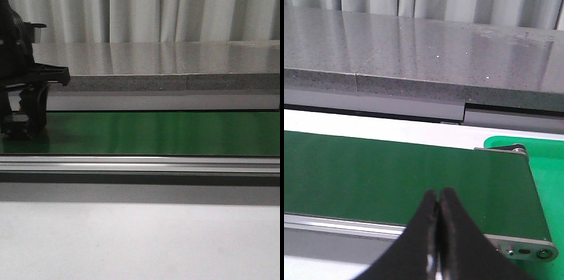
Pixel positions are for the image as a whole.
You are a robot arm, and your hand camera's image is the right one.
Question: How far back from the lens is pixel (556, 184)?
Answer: 46.5 cm

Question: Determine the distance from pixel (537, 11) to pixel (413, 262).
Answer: 118.0 cm

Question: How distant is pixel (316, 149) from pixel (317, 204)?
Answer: 10.5 cm

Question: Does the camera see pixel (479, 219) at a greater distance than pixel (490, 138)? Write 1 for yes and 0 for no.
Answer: 0

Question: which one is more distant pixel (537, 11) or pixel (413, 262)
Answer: Pixel (537, 11)

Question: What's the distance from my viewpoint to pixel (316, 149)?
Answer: 40.4 cm

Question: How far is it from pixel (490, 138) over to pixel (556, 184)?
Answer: 13.2 cm

